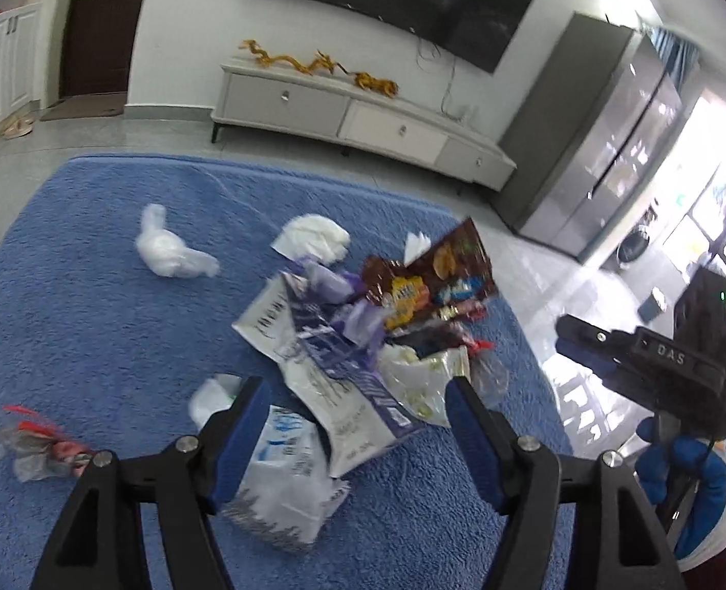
Question: How far away does the spot at x=261, y=328 sit from the point where this was shot in inches?
Answer: Its depth is about 7.9 inches.

Question: I'd like to know the distance between the spot at x=257, y=153 and the spot at x=181, y=219. Report lengths in inches.
Answer: Somewhere around 51.2 inches.

Question: I need to know which of the spot at x=148, y=103 and the spot at x=499, y=456 is farther from the camera.
Answer: The spot at x=148, y=103.

Question: which is deeper the spot at x=563, y=244 or the spot at x=181, y=219
Answer: Farther: the spot at x=563, y=244

Question: If I'm looking through this camera, how far away is the spot at x=257, y=153 in inches?
Answer: Depth: 53.7 inches.

Question: For this image, determine the depth of the spot at x=388, y=487. Report lengths in inches.
Answer: About 7.3 inches from the camera.

